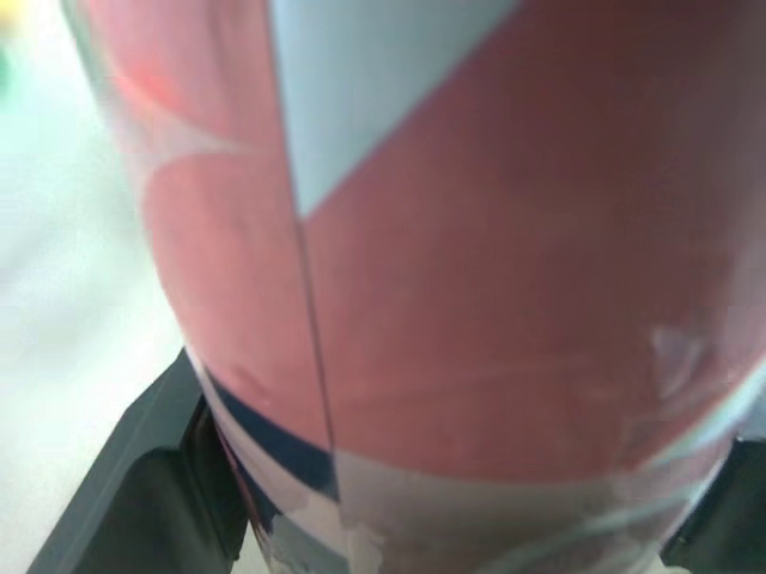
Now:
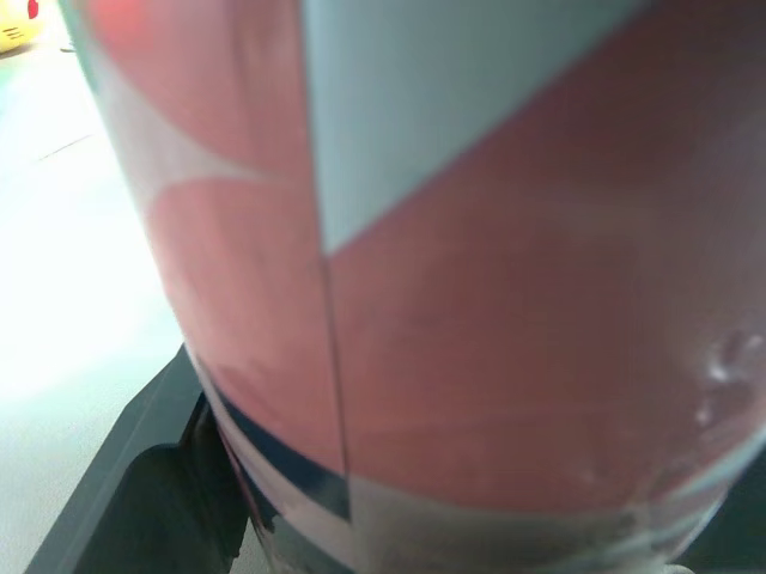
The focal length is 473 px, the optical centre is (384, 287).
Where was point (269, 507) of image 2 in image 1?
on the gripper
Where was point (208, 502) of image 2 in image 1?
on the gripper
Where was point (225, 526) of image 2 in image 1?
on the gripper
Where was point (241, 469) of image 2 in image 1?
on the gripper
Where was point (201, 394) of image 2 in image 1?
on the gripper
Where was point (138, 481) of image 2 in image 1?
on the gripper
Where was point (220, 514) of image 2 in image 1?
on the gripper
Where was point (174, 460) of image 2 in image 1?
on the gripper
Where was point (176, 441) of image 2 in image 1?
on the gripper
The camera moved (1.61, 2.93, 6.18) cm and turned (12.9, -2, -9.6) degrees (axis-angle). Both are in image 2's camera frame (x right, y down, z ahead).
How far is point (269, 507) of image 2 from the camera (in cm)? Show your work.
In image 1: it moves with the camera, so can't triangulate
Estimated depth ≈ 6.4 cm
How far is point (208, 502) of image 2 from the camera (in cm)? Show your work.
In image 1: it moves with the camera, so can't triangulate
Estimated depth ≈ 6.6 cm
